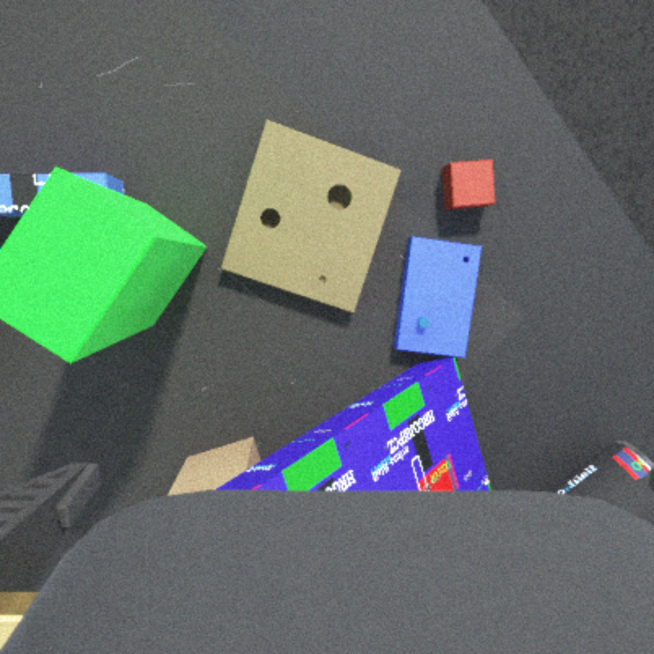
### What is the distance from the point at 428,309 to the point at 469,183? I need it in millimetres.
77 millimeters

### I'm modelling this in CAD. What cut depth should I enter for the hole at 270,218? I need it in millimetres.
14 millimeters

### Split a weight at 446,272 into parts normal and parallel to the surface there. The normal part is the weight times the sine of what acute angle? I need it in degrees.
90°

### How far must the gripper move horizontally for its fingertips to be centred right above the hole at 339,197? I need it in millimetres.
80 millimeters

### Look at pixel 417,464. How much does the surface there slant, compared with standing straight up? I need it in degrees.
39°

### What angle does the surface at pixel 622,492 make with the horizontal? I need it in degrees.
38°

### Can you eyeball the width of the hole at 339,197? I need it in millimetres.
14 millimeters

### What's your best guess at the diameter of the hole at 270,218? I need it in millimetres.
11 millimeters

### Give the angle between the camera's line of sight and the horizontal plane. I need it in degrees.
84°

